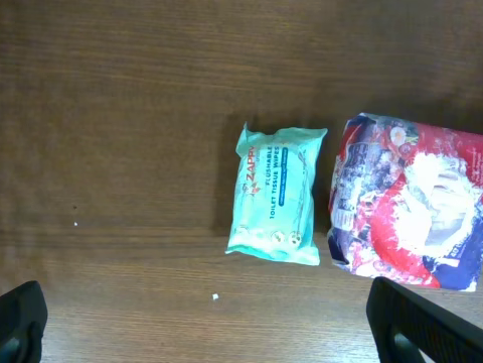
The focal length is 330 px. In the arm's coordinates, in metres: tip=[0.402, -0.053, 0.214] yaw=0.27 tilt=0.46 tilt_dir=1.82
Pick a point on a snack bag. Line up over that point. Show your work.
Snack bag: at (415, 207)
Going straight down, the gripper lands at: (206, 217)
Error right in the picture: about 0.165 m
Error up in the picture: about 0.016 m
Picture right, in the arm's axes = (cos(yaw), sin(yaw)) = (cos(0.27), sin(0.27)) = (0.964, 0.267)
Picture up, in the arm's axes = (-sin(yaw), cos(yaw)) = (-0.267, 0.964)
Move = error right * picture right + error up * picture up = 0.165 * (0.964, 0.267) + 0.016 * (-0.267, 0.964) = (0.155, 0.059) m
Target = tip + move = (0.402, -0.053) + (0.155, 0.059) = (0.557, 0.006) m
Length of the move = sqrt(0.155^2 + 0.059^2) = 0.166 m
Lined up before the move (within 0.02 m)? 0.166 >= 0.02, so no
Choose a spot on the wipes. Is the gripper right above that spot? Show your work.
Wipes: at (277, 192)
Going straight down, the gripper lands at: (206, 217)
Error right in the picture: about 0.060 m
Error up in the picture: about 0.027 m
Picture right, in the arm's axes = (cos(yaw), sin(yaw)) = (cos(0.27), sin(0.27)) = (0.964, 0.267)
Picture up, in the arm's axes = (-sin(yaw), cos(yaw)) = (-0.267, 0.964)
Move = error right * picture right + error up * picture up = 0.060 * (0.964, 0.267) + 0.027 * (-0.267, 0.964) = (0.051, 0.042) m
Target = tip + move = (0.402, -0.053) + (0.051, 0.042) = (0.453, -0.011) m
Length of the move = sqrt(0.051^2 + 0.042^2) = 0.066 m
Lined up (within 0.02 m)? 0.066 >= 0.02, so no
